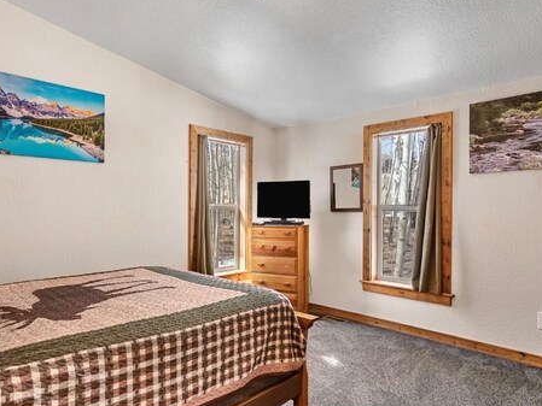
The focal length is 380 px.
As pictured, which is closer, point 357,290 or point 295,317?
point 295,317

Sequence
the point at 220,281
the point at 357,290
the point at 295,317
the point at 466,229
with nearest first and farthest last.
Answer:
the point at 295,317
the point at 220,281
the point at 466,229
the point at 357,290

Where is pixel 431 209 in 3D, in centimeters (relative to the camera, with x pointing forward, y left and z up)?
(331, -143, -6)

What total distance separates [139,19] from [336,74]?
156cm

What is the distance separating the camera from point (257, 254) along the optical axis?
4.23 metres

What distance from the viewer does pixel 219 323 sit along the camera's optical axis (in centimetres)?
172

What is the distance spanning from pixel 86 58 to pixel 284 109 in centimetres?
190

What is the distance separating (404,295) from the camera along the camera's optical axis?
3.55 meters

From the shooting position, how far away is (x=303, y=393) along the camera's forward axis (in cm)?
210

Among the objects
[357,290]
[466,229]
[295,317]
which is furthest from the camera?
[357,290]

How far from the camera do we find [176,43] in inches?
121

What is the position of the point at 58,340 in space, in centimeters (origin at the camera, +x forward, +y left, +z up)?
(142, 79, -51)

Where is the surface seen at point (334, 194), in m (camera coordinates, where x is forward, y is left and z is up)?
(4.17, -0.71, 0.09)

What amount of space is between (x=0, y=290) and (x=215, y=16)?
2.18m

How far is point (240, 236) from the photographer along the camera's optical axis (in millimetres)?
4536

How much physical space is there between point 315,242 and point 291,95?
1661 mm

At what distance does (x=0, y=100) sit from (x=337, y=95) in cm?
271

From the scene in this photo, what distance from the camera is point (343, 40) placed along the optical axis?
104 inches

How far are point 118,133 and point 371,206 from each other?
2.53 meters

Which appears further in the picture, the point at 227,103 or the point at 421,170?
the point at 227,103

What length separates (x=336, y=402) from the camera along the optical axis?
7.46 feet

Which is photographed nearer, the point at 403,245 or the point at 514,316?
the point at 514,316

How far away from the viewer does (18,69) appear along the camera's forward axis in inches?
114
